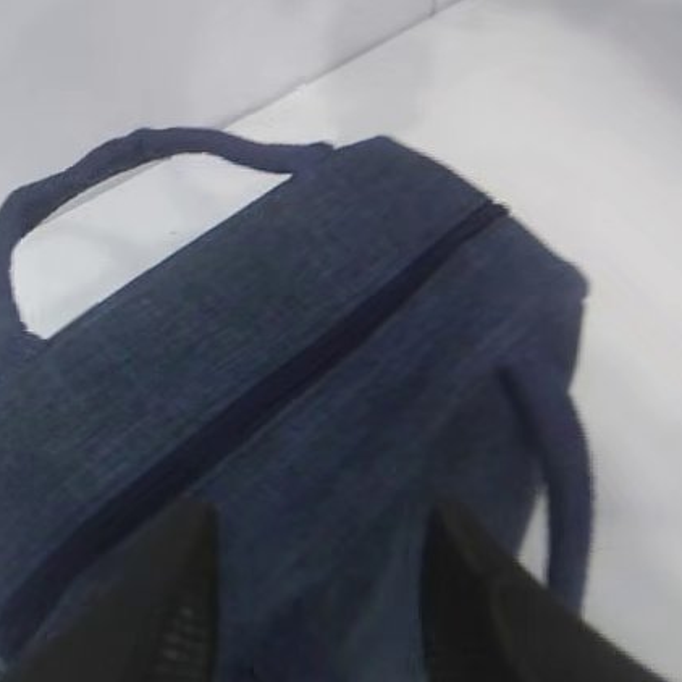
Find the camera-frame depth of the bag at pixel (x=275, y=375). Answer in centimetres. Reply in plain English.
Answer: Estimated at 19.9 cm.
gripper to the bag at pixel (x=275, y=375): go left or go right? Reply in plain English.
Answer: Left, as far as I can tell.
